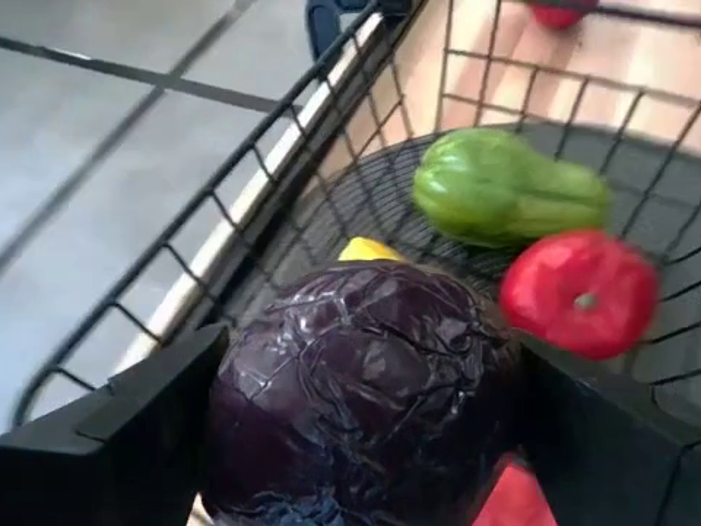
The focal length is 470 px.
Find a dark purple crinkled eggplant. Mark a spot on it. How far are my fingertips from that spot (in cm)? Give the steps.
Where the fingertips would meet: at (372, 349), depth ≈ 11.0 cm
Dark purple crinkled eggplant: at (361, 387), depth ≈ 7.4 cm
Forward = object depth − fingertip depth = 7.4 − 11.0 = -3.6 cm
Right of the fingertips ≈ -0.5 cm
Down from the fingertips ≈ 0.0 cm
Distance = √(forward² + right² + down²) = √((-3.6)² + (-0.5)² + 0.0²) = 3.6 cm
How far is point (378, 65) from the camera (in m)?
0.398
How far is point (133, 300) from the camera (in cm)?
134.3
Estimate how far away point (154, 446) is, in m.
0.068
